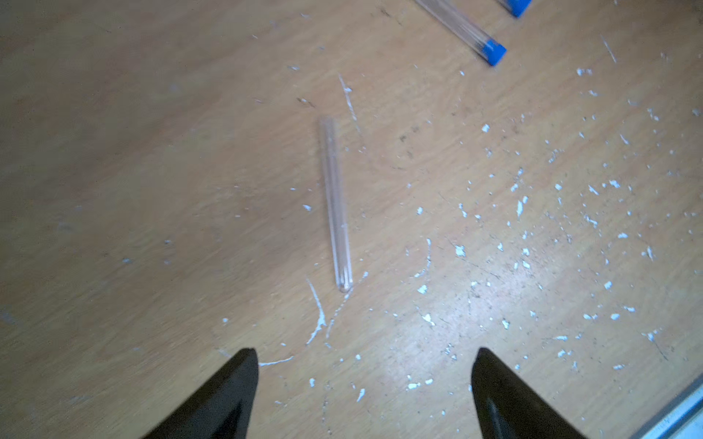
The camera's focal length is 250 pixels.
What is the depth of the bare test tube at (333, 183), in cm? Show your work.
Physical size ≈ 15.6 cm
Edge pixels: (326, 116), (346, 292)
Apparent size = sqrt((346 - 326)^2 + (292 - 116)^2) = 177 px
Depth = focal length * physical size / apparent size = 250 * 15.6 / 177 = 22.0 cm
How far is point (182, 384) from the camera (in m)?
0.215
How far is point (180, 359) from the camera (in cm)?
21.5
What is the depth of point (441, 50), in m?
0.245
